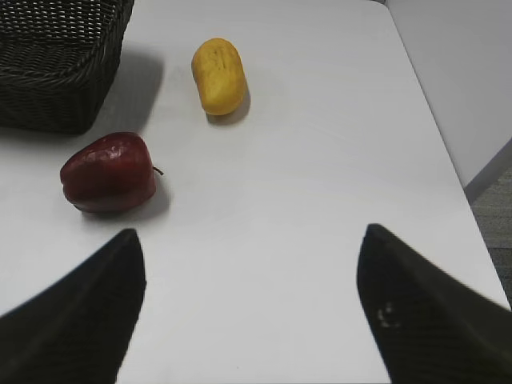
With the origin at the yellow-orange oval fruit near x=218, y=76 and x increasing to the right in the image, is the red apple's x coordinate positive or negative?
negative
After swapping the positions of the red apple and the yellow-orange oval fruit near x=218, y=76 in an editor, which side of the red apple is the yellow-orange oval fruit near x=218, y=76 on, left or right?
left
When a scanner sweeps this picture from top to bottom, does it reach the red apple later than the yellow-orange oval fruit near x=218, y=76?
yes
